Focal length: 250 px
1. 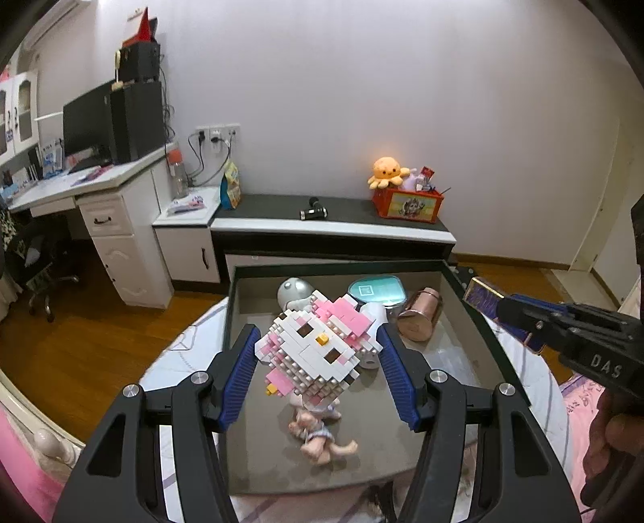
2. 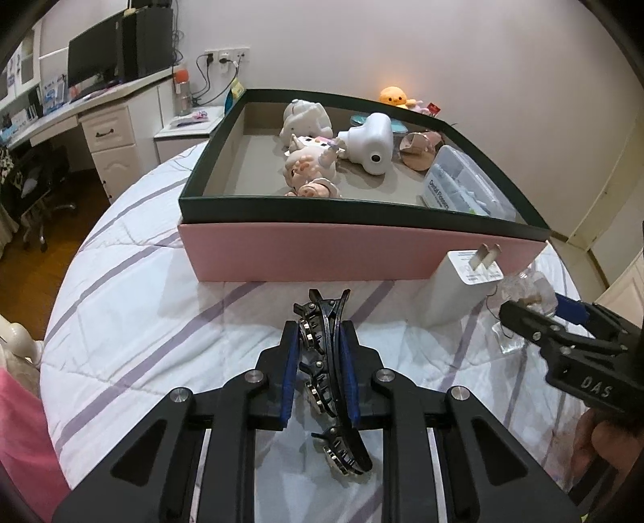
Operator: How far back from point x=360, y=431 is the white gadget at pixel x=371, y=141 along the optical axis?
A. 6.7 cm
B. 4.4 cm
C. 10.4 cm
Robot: C. 10.4 cm
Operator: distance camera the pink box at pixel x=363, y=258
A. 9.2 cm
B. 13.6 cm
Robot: B. 13.6 cm
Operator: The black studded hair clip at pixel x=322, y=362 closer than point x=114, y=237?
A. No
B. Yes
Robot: B. Yes
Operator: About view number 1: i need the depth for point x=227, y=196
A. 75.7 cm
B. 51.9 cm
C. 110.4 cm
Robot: C. 110.4 cm
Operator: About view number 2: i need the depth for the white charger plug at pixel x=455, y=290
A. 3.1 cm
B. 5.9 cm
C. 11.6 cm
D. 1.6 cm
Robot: C. 11.6 cm
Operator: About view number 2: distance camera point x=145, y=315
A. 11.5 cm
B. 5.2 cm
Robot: A. 11.5 cm
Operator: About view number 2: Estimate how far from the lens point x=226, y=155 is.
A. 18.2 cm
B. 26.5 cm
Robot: A. 18.2 cm
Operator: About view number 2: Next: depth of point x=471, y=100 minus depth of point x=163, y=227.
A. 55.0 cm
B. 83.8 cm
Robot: B. 83.8 cm
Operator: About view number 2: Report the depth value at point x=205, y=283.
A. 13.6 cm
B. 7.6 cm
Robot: A. 13.6 cm
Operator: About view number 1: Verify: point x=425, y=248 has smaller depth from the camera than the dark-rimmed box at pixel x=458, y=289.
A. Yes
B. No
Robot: B. No
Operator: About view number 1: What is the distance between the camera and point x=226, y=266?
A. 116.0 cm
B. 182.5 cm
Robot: A. 116.0 cm
